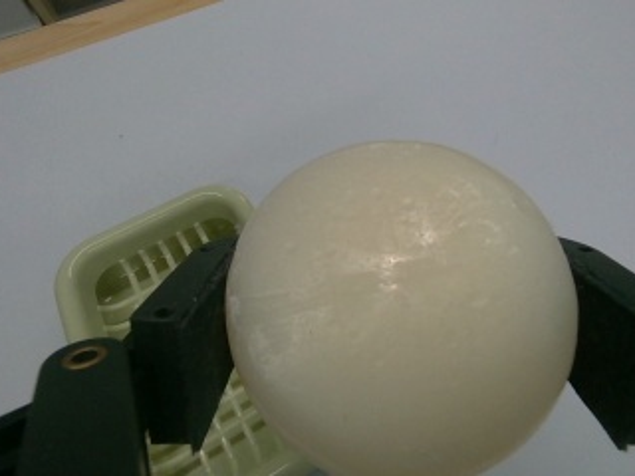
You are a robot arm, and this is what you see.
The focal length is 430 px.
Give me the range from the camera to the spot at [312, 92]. Around 261 millimeters.
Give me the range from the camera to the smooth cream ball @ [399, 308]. Around 67 millimeters.
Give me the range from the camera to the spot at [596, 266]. Around 79 millimeters.
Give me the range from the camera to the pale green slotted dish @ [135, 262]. Around 190 millimeters.
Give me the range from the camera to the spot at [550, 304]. Around 71 millimeters.
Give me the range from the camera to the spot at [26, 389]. Around 188 millimeters.
